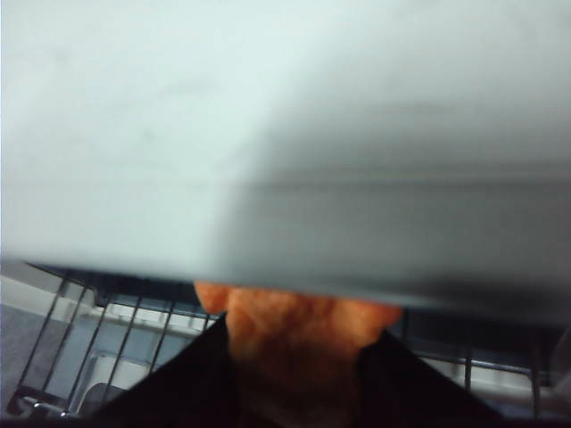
Q: Is distance camera to the bread at (x=294, y=325) smaller than 8 inches?
A: yes
Q: Determine the distance from the bread at (x=294, y=325) to point (x=434, y=278).
A: Roughly 1.6 inches.
Q: Is it the case that point (x=18, y=157) lies farther from the camera than point (x=86, y=289)?
A: no
Q: What's the distance from my viewpoint to point (x=364, y=410)?
A: It's 3.4 inches away.
Q: So how far away from us is point (x=434, y=278) in this picture?
A: The camera is 1.8 inches from point (x=434, y=278).
Q: Depth of point (x=230, y=64) from the viewer?
A: The camera is 2.5 inches from point (x=230, y=64).
Q: Distance of point (x=216, y=312) from the lens?
A: Roughly 3.5 inches from the viewpoint.
